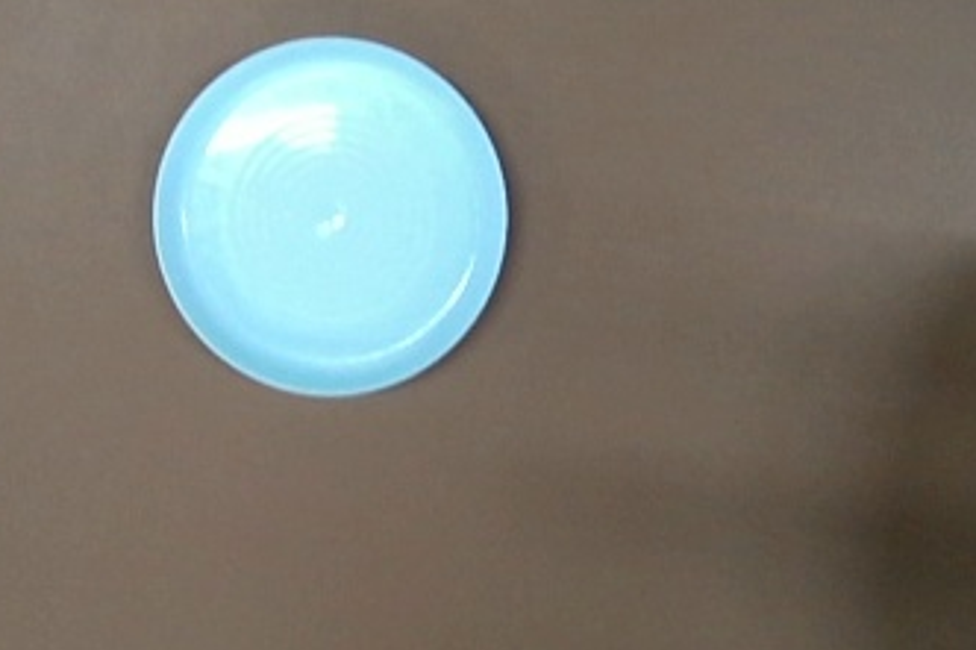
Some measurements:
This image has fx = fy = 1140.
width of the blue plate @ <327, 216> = 18.7 cm.
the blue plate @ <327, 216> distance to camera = 60.8 cm.
